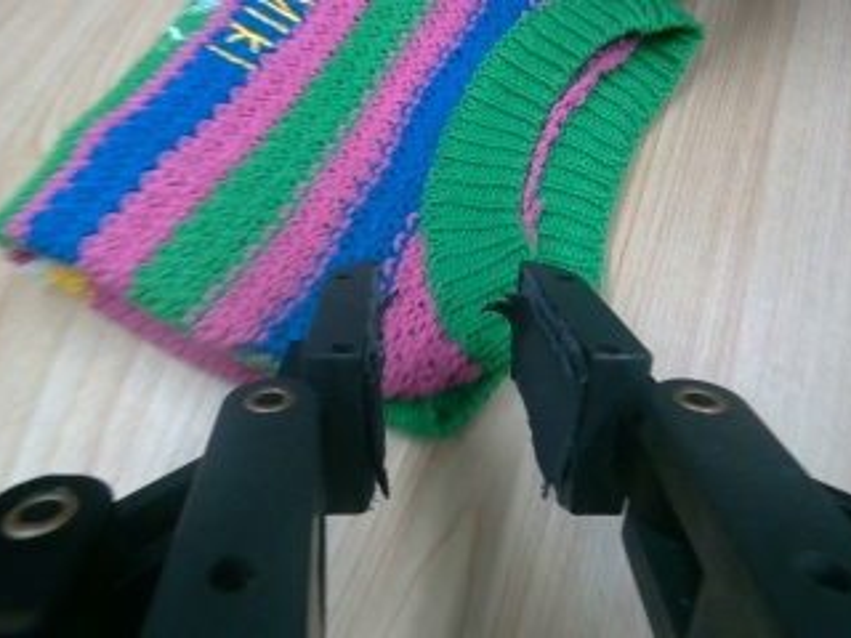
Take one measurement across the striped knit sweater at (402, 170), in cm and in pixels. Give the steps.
Real span: about 13.5 cm
Endpoints: (141, 61), (602, 253)
Apparent span = sqrt((602 - 141)^2 + (253 - 61)^2) = 499 px
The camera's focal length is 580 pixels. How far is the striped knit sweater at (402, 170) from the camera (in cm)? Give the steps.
Distance = focal length * real span / apparent span = 580 * 13.5 / 499 = 15.7 cm
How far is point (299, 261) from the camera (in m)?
0.131
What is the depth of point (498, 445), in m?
0.122
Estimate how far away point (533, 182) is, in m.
0.141
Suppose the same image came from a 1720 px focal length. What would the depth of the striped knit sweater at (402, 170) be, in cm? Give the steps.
Distance = focal length * real span / apparent span = 1720 * 13.5 / 499 = 46.5 cm
